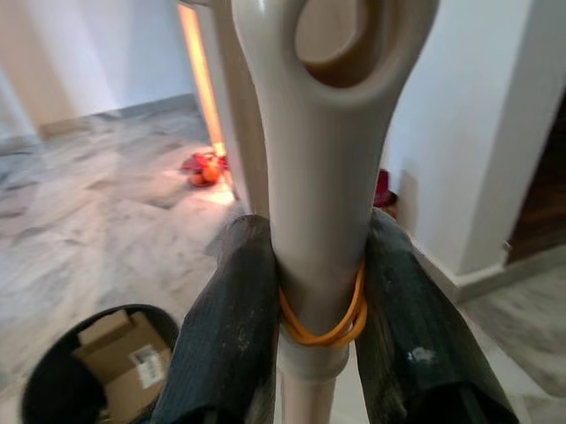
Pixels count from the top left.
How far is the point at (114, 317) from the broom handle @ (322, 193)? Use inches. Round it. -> 32 inches
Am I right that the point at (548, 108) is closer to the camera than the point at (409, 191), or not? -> Yes
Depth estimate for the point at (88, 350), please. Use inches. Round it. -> 30 inches
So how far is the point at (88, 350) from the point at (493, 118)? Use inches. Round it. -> 38 inches
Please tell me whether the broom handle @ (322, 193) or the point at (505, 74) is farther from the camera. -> The point at (505, 74)
